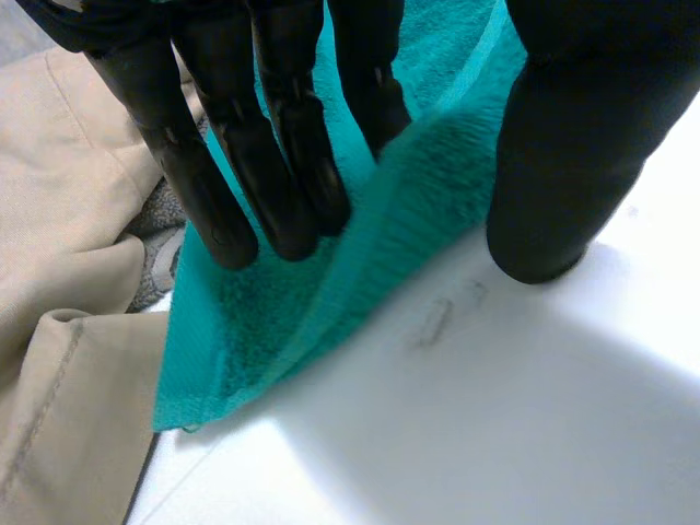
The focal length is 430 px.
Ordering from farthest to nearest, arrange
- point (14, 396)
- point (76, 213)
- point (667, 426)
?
point (76, 213) > point (14, 396) > point (667, 426)

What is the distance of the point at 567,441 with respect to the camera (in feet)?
0.28

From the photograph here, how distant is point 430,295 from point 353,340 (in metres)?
0.03

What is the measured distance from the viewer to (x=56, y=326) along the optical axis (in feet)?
0.44

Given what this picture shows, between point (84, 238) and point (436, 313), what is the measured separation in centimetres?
14.9

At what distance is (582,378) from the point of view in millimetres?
91

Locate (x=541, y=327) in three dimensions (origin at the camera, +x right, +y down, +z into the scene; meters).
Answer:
(0.045, 0.014, 0.101)

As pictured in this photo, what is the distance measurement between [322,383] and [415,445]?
0.03m

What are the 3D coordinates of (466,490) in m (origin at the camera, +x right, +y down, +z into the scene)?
(0.024, 0.047, 0.089)

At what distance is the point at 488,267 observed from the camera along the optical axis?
11.5 centimetres

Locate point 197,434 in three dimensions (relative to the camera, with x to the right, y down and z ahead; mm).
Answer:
(-46, 51, 128)

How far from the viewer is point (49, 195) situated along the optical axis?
0.597 ft

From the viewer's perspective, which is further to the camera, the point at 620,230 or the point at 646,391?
the point at 620,230

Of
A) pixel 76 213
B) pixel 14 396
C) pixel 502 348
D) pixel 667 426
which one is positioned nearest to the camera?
pixel 667 426

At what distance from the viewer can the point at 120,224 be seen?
0.616ft

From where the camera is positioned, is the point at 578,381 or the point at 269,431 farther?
the point at 269,431

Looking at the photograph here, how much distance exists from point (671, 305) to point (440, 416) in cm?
5.7

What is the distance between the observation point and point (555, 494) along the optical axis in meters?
0.08

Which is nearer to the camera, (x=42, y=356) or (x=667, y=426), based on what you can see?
(x=667, y=426)

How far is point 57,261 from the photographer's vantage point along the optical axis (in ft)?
0.53

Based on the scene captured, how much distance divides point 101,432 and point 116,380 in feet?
0.06

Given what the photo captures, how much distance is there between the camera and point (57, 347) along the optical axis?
0.13 m
